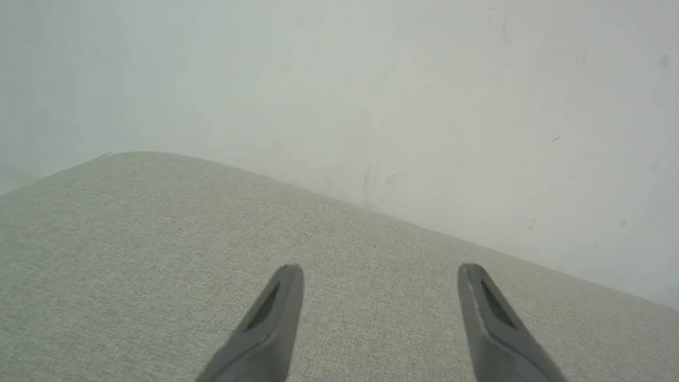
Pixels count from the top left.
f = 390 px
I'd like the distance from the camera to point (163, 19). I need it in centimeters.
Around 61.0 cm.
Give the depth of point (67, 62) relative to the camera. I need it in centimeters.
That's 68.2 cm.
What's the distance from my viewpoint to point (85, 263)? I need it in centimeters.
I'd estimate 29.1 cm.
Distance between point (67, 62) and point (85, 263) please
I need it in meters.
0.528 m or so.
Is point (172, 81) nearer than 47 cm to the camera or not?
No
